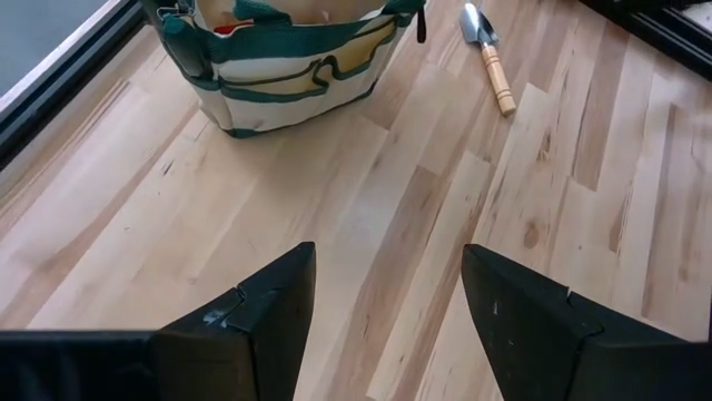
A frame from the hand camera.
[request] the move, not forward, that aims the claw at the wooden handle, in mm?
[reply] 169 millimetres to the right and 33 millimetres up, roughly.
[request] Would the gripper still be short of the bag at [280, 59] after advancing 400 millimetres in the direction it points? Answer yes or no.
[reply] no
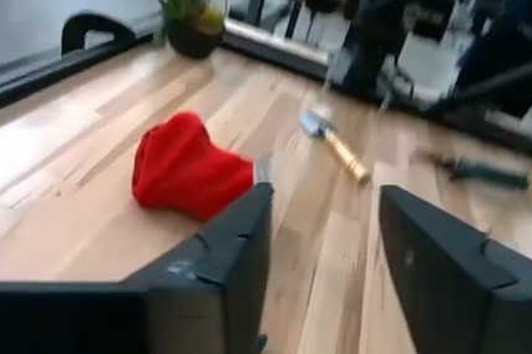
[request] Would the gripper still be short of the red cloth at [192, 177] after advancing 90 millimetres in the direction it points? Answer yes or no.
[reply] yes
